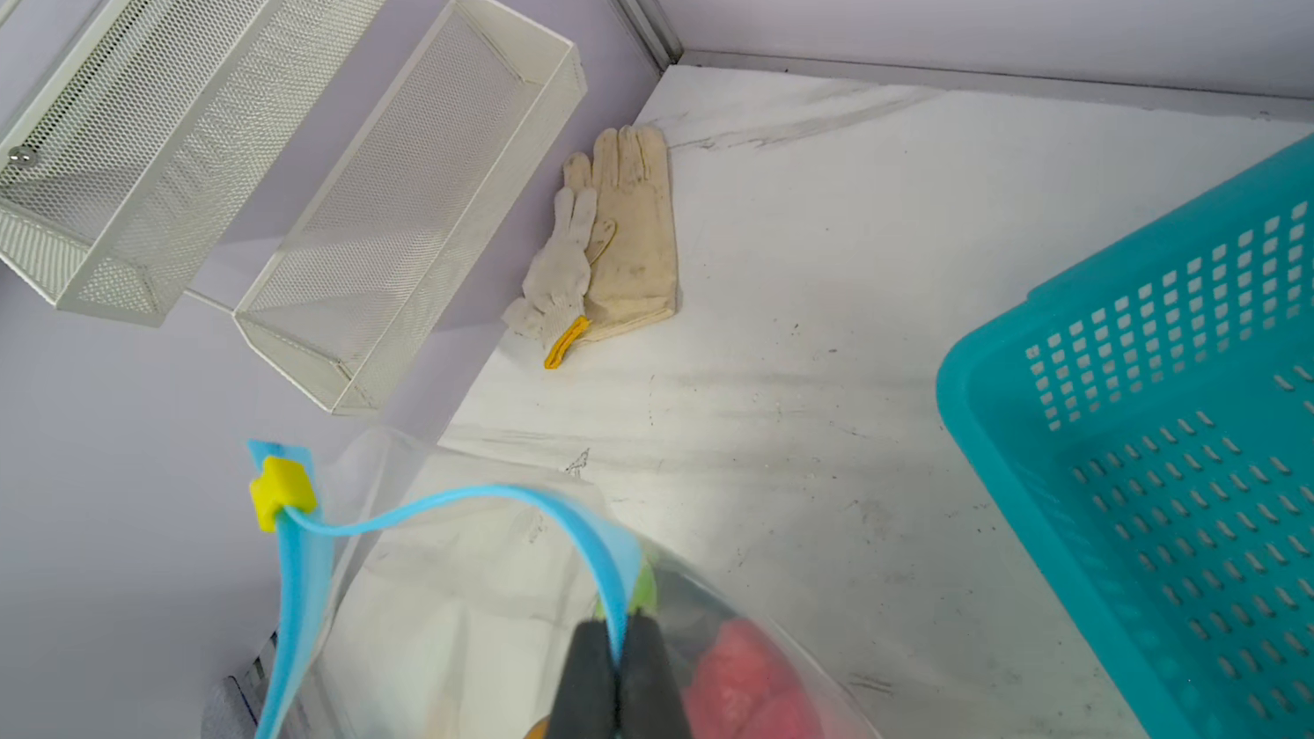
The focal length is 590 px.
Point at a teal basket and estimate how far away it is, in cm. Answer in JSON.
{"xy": [1204, 420], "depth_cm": 31.2}
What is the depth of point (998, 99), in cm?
45.3
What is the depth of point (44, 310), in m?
0.44
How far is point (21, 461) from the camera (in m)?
0.46
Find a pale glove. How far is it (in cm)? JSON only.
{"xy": [546, 314], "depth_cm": 60.5}
